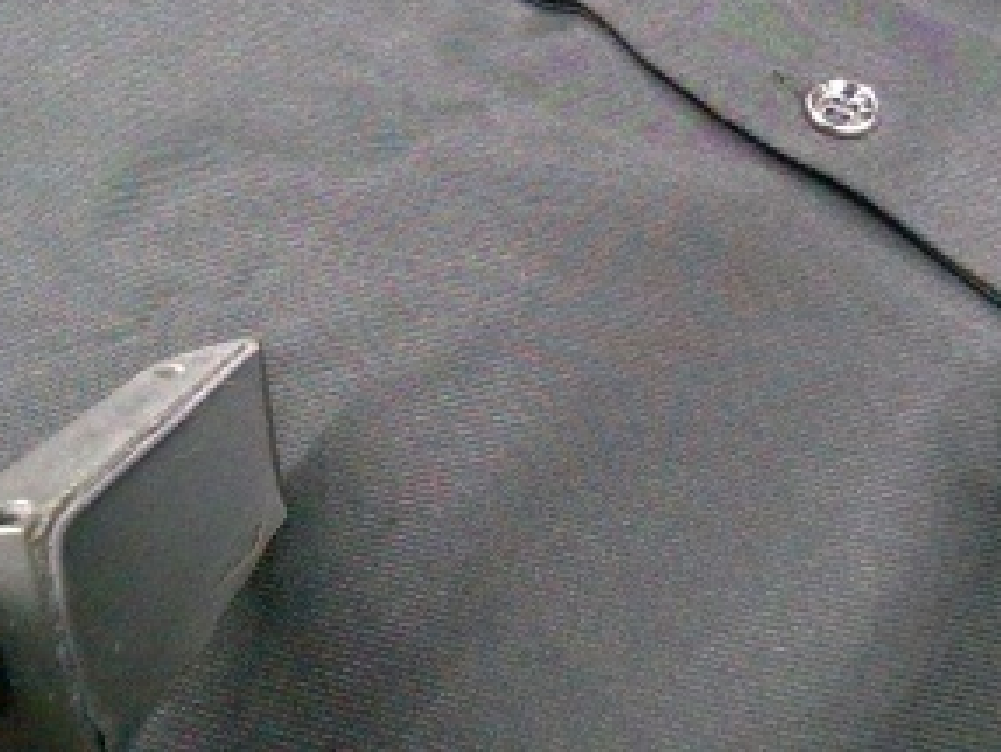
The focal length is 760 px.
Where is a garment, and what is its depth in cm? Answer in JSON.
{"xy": [411, 145], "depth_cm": 11.8}
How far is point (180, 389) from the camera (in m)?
0.068
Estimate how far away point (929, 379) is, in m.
0.101
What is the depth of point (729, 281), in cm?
10.8
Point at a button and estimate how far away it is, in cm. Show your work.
Position in the image: (841, 106)
Edge pixels: (806, 108), (876, 108)
Size in the image = 876 - 806 = 70 px
Physical size ≈ 1.1 cm
Distance = focal length × physical size / size in the image = 760 × 1.1 / 70 = 11.9 cm
